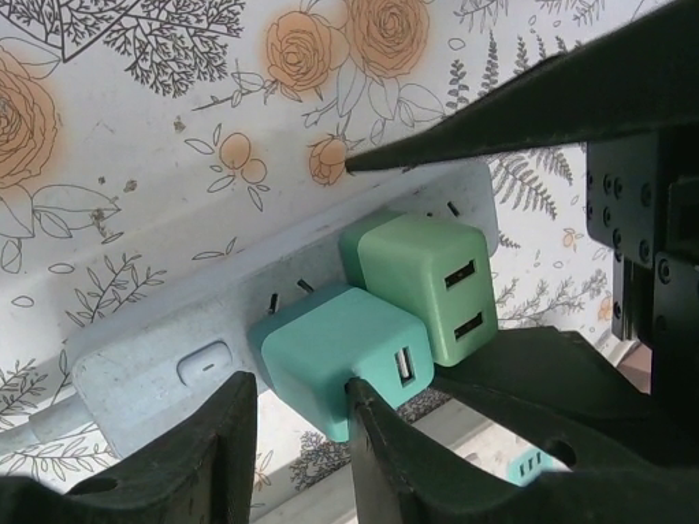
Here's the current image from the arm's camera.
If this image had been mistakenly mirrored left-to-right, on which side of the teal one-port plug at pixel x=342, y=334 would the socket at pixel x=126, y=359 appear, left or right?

right

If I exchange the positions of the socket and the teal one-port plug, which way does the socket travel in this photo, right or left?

right

